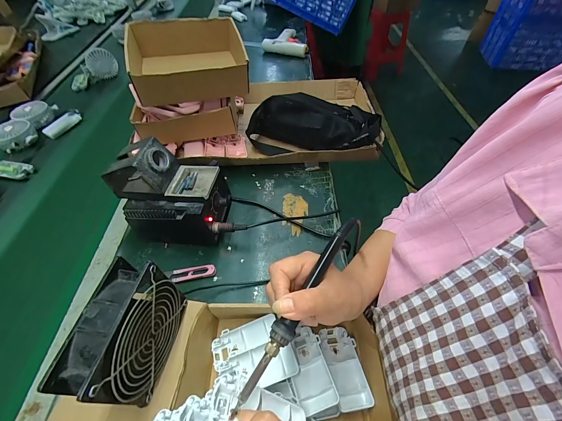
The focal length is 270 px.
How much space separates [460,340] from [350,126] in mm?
469

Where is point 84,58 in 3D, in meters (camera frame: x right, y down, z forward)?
(-0.648, -0.503, 0.896)

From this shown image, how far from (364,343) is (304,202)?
27.6 centimetres

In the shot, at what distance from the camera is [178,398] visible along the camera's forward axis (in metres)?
0.29

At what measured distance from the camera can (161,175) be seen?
418 mm

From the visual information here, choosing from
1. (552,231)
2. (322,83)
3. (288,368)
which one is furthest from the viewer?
(322,83)

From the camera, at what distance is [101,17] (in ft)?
4.48

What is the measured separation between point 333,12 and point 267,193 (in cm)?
109.1

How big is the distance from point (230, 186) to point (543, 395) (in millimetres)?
511

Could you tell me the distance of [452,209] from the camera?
23.6cm

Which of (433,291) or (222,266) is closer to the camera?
(433,291)

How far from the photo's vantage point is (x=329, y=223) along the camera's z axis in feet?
1.67

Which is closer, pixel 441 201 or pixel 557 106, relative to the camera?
pixel 557 106

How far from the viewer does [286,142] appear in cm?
65.6

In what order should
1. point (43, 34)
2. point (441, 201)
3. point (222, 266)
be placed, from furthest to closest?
1. point (43, 34)
2. point (222, 266)
3. point (441, 201)

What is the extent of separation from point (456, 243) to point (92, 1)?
6.746ft

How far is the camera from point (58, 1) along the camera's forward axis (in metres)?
1.21

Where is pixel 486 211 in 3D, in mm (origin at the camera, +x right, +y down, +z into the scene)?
(169, 1, 223)

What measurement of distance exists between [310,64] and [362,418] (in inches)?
38.54

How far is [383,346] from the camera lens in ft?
0.90

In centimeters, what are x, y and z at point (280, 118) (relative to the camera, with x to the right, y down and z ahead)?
(-0.2, -20.3, 59.6)

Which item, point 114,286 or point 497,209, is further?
point 114,286

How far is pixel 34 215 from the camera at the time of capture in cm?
55.3
